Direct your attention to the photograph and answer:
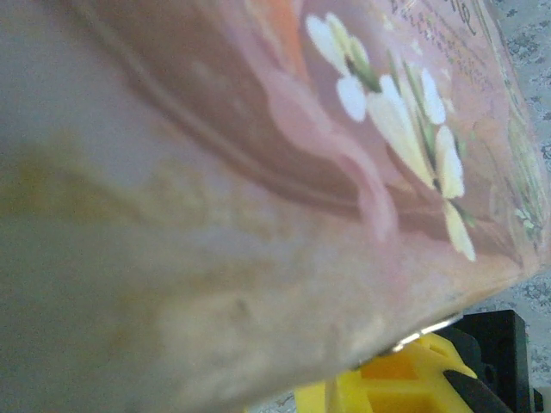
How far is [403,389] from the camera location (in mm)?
57

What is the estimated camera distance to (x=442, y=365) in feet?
0.207

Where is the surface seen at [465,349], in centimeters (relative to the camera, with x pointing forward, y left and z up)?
(12.8, -7.1, -5.5)

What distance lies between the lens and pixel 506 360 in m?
0.136

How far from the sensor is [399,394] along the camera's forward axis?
5.7 centimetres

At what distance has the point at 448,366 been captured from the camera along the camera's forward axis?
0.205 feet

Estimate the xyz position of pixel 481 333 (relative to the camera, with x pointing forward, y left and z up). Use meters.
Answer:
(0.149, -0.090, -0.057)

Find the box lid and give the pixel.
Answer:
(259, 172)

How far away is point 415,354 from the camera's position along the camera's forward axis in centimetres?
6.7

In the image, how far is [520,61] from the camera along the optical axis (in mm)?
554

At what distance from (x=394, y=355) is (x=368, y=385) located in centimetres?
1.3

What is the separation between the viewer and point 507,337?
141 mm
